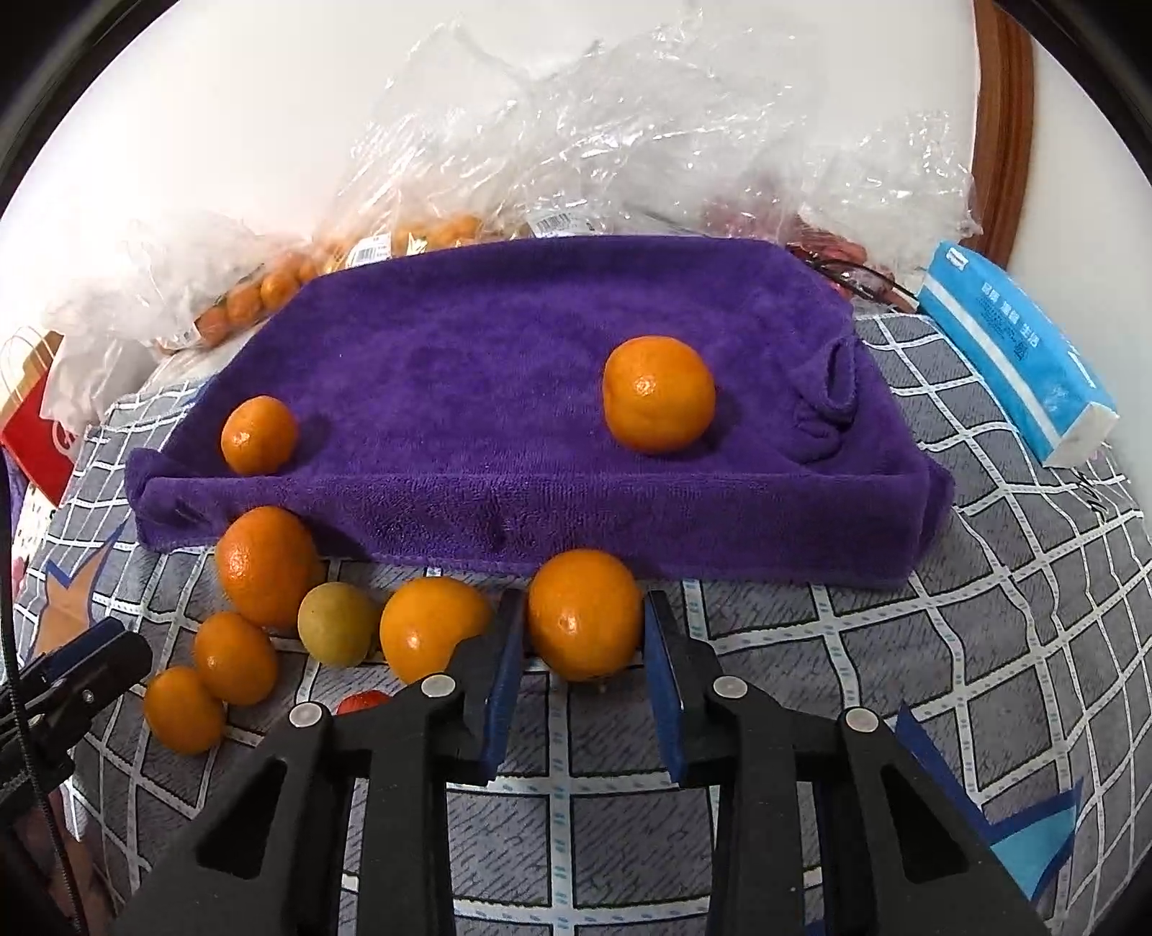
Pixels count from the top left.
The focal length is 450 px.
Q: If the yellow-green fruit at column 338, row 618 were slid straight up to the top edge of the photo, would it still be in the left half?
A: Yes.
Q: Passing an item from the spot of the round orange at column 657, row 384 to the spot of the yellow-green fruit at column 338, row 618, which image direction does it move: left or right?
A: Left.
